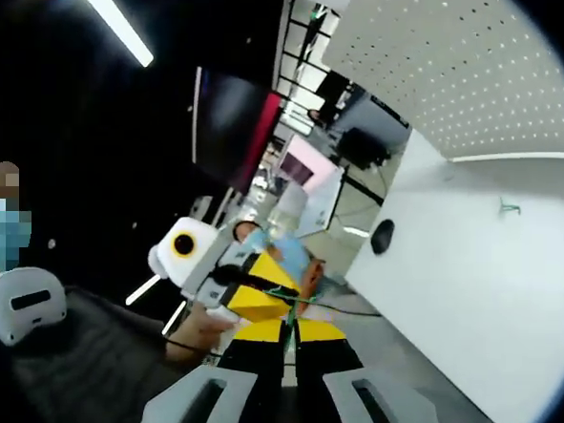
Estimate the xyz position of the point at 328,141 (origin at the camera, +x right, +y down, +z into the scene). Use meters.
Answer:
(0.775, -1.182, 3.210)

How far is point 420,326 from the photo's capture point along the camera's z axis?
0.813ft

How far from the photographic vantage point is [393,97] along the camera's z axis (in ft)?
0.996

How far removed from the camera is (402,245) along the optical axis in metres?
0.411

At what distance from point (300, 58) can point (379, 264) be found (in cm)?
473.1

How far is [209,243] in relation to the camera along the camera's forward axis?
0.204 m

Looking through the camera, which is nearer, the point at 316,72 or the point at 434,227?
the point at 434,227

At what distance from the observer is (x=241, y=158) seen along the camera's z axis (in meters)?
0.836

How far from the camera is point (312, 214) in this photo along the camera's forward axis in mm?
868

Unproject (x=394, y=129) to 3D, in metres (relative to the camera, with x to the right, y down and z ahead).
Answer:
(1.299, -0.985, 1.968)

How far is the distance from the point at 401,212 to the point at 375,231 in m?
0.089

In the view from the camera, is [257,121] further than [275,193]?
No

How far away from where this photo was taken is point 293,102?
17.085 feet

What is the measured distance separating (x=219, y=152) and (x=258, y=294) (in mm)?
839

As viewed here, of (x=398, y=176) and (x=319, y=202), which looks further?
(x=319, y=202)

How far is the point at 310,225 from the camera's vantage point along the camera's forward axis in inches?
33.01

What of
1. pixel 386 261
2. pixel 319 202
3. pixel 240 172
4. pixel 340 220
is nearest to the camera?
pixel 386 261

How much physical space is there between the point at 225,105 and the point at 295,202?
3823mm

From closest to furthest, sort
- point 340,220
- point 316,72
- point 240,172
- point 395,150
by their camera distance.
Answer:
point 240,172, point 395,150, point 340,220, point 316,72

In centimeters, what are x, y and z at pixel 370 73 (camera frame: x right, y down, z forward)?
(15.5, -25.3, 27.6)

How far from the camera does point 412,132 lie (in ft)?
1.856

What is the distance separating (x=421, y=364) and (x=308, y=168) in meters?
0.810

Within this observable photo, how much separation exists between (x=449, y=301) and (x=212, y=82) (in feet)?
2.809
